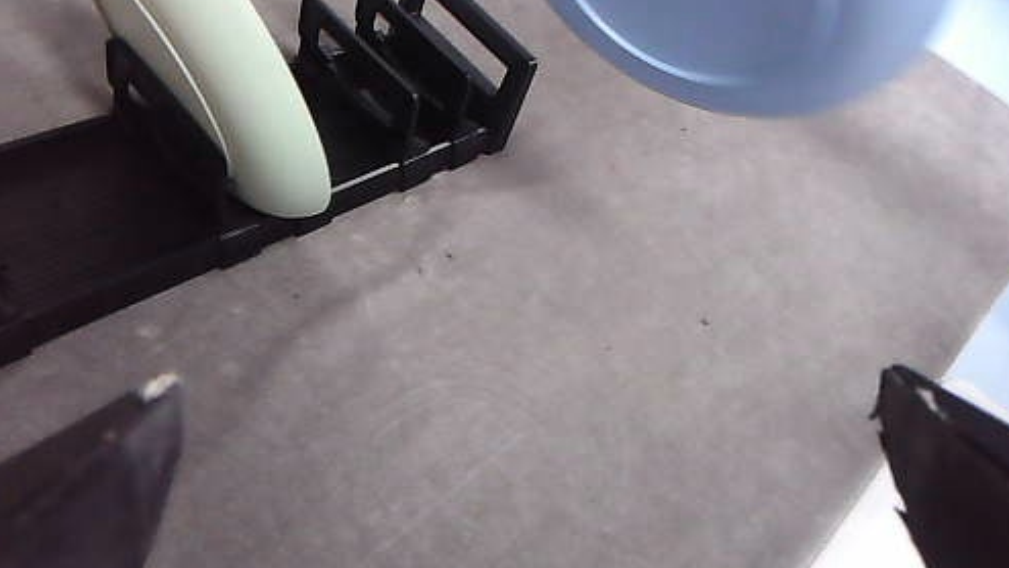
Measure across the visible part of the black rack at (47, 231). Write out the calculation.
Actual size ≈ 13.0 cm
Opposite edges: (111, 40), (210, 268)
Size in pixels = √((210 − 111)² + (268 − 40)²) = 249 px
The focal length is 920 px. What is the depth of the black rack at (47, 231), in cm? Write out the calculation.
Depth = focal length × actual size / size in pixels = 920 × 13.0 / 249 = 48.0 cm
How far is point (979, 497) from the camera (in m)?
0.098
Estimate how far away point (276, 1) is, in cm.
67.7
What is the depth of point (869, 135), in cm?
80.8
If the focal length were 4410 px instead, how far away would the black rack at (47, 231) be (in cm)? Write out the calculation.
Depth = focal length × actual size / size in pixels = 4410 × 13.0 / 249 = 230.2 cm
